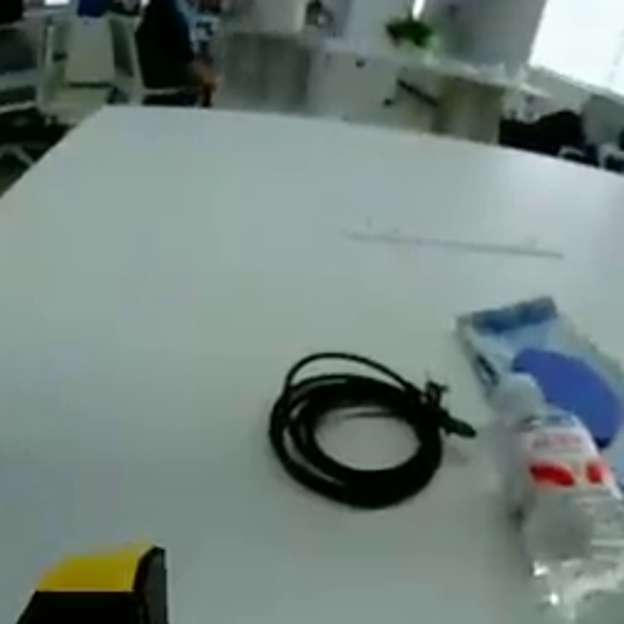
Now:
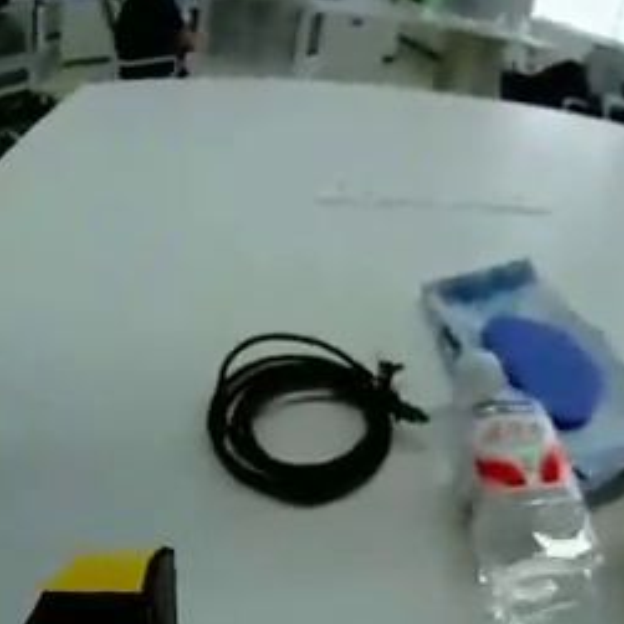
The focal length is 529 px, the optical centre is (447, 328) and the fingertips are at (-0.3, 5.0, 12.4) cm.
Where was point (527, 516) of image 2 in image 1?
[577, 513]
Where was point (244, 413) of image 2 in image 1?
[307, 424]
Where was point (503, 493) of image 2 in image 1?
[555, 493]
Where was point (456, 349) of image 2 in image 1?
[492, 375]
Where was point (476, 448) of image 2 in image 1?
[527, 455]
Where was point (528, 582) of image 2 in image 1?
[581, 571]
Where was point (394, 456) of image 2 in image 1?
[444, 466]
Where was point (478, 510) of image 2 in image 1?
[530, 511]
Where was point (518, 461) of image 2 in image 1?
[567, 465]
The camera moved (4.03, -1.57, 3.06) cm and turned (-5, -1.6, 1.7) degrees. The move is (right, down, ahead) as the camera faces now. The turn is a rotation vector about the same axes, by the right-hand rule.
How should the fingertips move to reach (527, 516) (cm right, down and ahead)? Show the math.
Same point in image 1: (577, 513)
Lens distortion: too large to triangulate
Estimated depth ≈ 22.7 cm
Right of the camera ≈ 3.6 cm
Down from the camera ≈ 8.5 cm
Offset = (right, down, depth) - fingertips = (3.6, 8.5, 22.7) - (-0.3, 5.0, 12.4) = (3.9, 3.5, 10.3) cm
Between the fingers? no
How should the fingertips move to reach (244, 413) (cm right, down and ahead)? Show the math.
Same point in image 1: (307, 424)
Lens distortion: too large to triangulate
Estimated depth ≈ 28.3 cm
Right of the camera ≈ -11.5 cm
Down from the camera ≈ 4.9 cm
Offset = (right, down, depth) - fingertips = (-11.5, 4.9, 28.3) - (-0.3, 5.0, 12.4) = (-11.2, -0.1, 15.9) cm
Between the fingers? no
